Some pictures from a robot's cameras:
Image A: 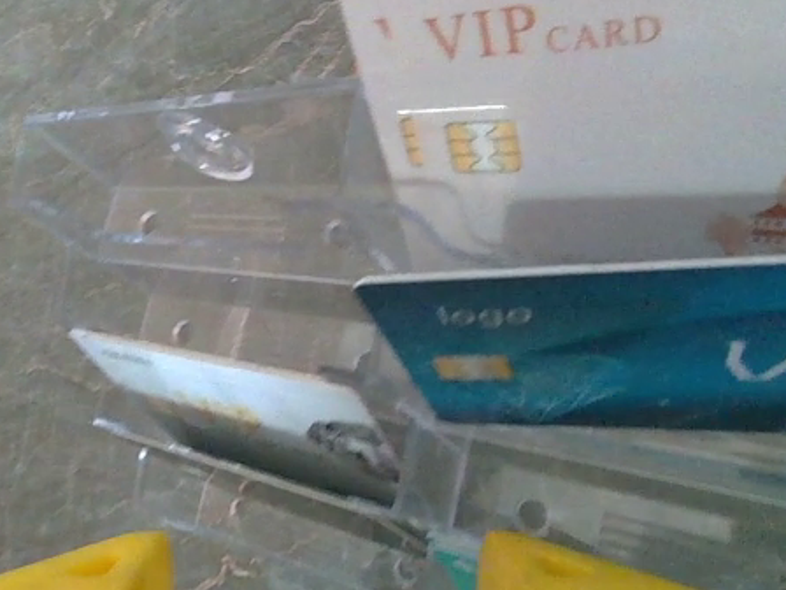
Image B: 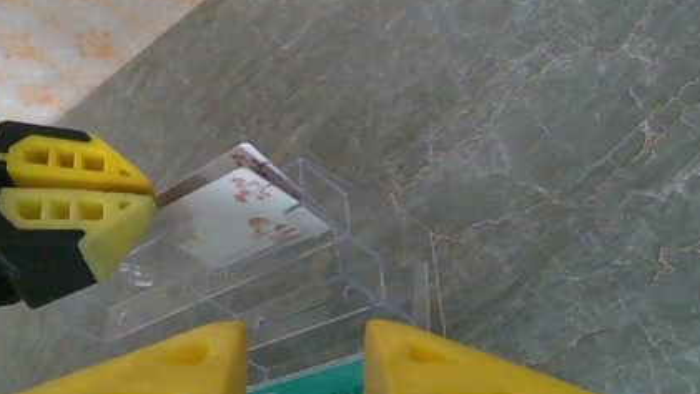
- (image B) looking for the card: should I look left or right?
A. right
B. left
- B.
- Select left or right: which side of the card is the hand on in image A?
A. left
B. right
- A.
